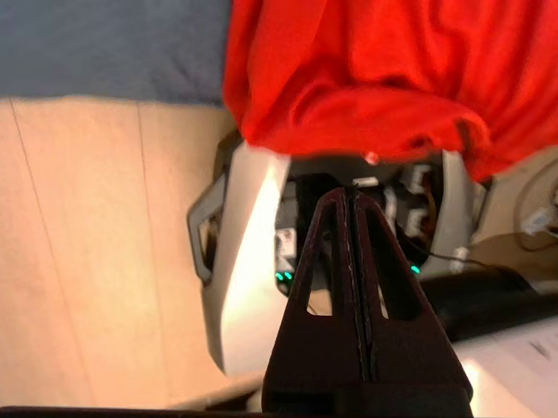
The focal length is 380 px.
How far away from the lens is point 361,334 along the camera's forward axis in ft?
0.26

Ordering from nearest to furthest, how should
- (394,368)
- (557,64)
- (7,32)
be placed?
(394,368), (7,32), (557,64)

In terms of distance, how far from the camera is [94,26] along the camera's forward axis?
0.495ft

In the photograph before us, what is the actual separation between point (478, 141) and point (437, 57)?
97mm

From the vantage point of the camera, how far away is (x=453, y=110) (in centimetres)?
21.4

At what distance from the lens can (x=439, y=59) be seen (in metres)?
0.20

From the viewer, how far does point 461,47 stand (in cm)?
19.3

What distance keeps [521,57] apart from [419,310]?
8.11 inches

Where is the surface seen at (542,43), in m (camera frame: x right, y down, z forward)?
(0.153, -0.097, 0.206)

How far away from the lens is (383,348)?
7.4 centimetres

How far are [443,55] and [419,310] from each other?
0.17 meters

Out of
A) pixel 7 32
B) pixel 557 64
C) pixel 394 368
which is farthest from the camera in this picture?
pixel 557 64

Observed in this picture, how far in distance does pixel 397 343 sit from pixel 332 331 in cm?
1.3

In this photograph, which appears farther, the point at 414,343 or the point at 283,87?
the point at 283,87

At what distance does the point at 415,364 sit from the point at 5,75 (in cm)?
17.7

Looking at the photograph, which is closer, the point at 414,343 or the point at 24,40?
the point at 414,343

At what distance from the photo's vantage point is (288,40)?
16.2 cm

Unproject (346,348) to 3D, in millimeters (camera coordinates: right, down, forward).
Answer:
(14, 28, 75)

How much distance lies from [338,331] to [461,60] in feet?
0.61

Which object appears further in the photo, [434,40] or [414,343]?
[434,40]

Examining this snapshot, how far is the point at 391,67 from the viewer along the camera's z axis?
190 millimetres

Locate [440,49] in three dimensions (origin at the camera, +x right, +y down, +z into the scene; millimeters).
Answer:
(85, -84, 192)

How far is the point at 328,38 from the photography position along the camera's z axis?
0.582 feet
